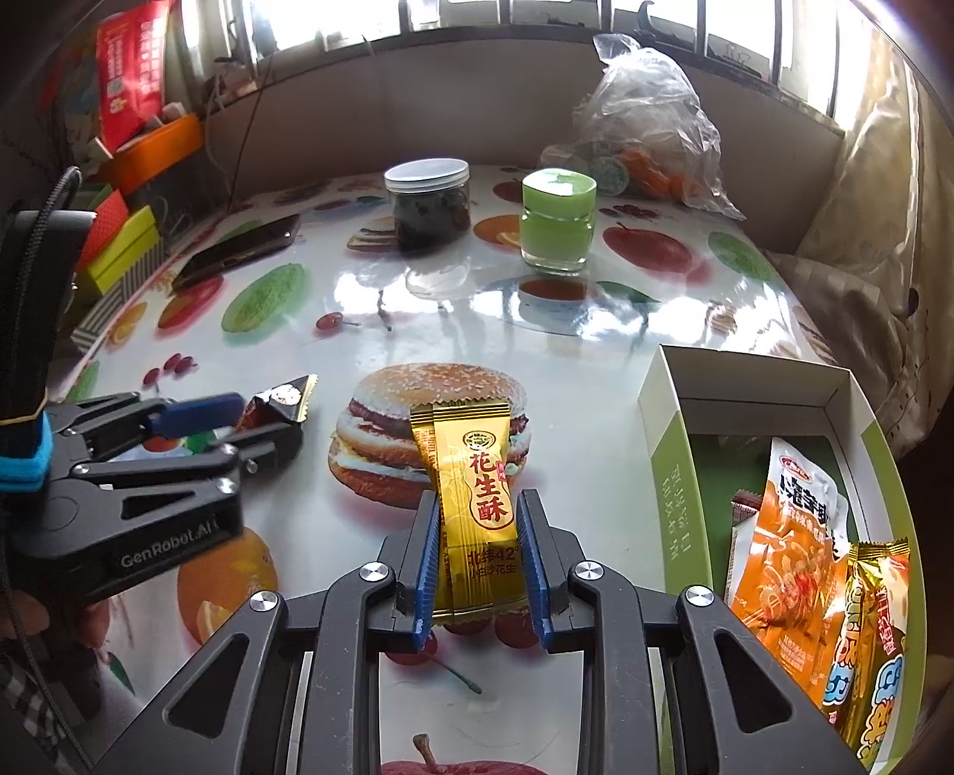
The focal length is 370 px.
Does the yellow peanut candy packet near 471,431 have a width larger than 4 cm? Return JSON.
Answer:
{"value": false}
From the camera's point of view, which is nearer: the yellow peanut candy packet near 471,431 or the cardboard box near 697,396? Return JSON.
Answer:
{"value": "yellow peanut candy packet"}
